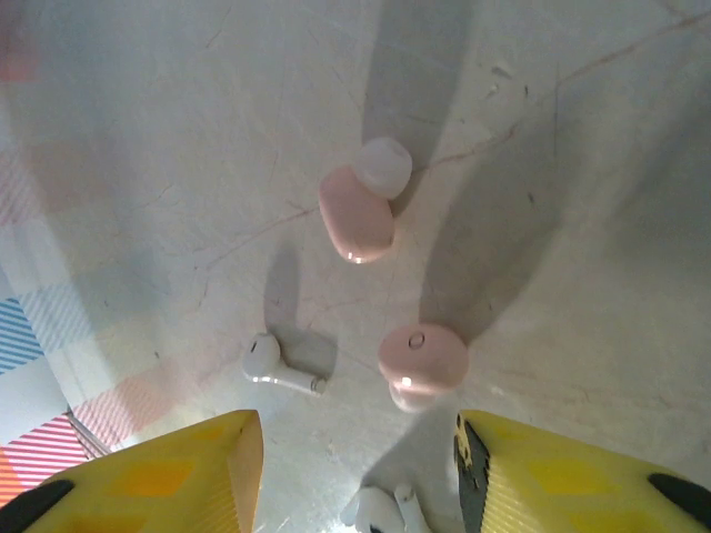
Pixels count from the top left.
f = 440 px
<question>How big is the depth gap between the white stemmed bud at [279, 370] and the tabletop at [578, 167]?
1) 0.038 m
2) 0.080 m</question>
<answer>2</answer>
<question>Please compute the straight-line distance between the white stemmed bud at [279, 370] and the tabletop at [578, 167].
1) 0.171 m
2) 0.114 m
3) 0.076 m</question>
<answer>2</answer>
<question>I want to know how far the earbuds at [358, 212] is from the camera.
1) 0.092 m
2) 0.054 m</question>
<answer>1</answer>
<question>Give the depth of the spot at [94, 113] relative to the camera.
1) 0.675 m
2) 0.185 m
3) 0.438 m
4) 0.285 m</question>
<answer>2</answer>
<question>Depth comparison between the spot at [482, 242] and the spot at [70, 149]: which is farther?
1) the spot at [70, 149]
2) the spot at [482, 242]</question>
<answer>1</answer>
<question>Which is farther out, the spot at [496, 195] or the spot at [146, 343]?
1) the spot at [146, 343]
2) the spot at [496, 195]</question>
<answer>1</answer>
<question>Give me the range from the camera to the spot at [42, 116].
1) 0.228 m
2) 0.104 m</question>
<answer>1</answer>
